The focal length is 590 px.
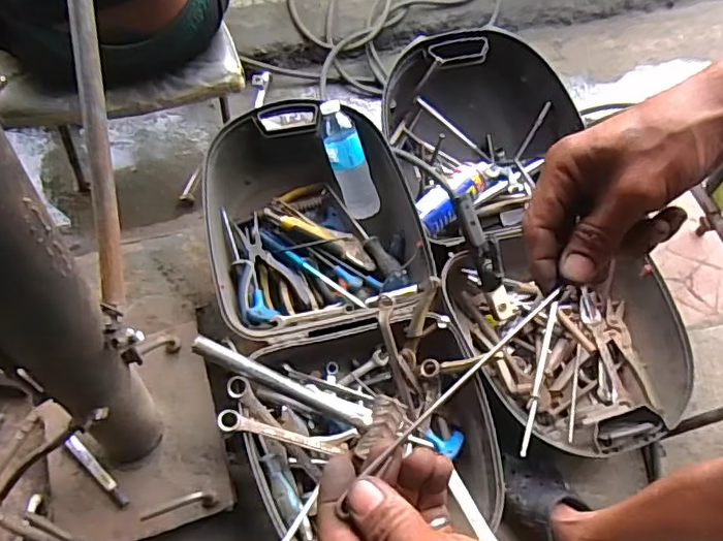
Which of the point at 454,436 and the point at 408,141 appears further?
the point at 408,141

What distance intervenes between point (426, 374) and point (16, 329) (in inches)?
24.27

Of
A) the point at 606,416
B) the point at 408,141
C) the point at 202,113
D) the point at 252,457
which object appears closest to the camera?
the point at 252,457

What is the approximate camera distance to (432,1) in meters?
1.74

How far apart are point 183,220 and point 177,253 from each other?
0.645 feet

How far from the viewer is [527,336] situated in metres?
1.07

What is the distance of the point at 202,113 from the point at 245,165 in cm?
49.3

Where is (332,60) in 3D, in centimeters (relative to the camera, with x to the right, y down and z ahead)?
(-7.9, -56.4, 159.3)

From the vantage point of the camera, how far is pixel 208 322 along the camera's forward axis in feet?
3.59

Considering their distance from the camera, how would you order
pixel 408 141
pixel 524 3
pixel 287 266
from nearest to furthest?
pixel 287 266, pixel 408 141, pixel 524 3

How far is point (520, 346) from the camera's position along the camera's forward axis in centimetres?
107.6

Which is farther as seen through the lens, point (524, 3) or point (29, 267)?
point (524, 3)

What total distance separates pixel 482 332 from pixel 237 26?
1.03 meters

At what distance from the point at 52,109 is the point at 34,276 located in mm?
775

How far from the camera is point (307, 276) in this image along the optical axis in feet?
3.52

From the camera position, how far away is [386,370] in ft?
3.30

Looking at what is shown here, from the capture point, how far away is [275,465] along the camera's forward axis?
0.89 meters

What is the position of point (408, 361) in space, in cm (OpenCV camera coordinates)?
(7.7, 14.9, 96.6)

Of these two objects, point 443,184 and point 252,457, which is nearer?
point 252,457

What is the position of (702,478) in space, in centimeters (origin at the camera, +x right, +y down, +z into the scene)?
(40.0, 24.4, 69.4)

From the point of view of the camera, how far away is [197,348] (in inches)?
33.99

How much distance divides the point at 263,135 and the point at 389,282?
33.6cm

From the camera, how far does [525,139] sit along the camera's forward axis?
1221 mm
